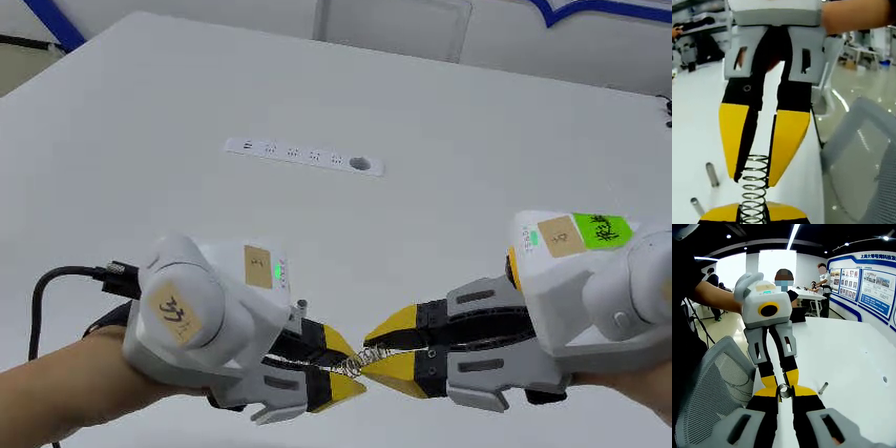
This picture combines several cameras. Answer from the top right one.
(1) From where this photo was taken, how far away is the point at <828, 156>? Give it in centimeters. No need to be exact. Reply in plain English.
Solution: Seen from the camera, the point at <828, 156> lies at a depth of 36cm.
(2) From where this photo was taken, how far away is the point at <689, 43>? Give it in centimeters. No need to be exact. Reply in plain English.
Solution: Seen from the camera, the point at <689, 43> lies at a depth of 229cm.
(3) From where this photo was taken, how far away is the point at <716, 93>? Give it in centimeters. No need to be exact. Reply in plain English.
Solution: Seen from the camera, the point at <716, 93> lies at a depth of 74cm.
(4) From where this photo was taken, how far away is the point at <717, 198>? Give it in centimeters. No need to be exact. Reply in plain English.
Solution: Seen from the camera, the point at <717, 198> lies at a depth of 25cm.
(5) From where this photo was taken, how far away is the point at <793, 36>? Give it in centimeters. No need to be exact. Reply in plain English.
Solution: Seen from the camera, the point at <793, 36> lies at a depth of 13cm.
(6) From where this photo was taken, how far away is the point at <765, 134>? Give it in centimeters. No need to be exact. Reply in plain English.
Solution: Seen from the camera, the point at <765, 134> lies at a depth of 44cm.
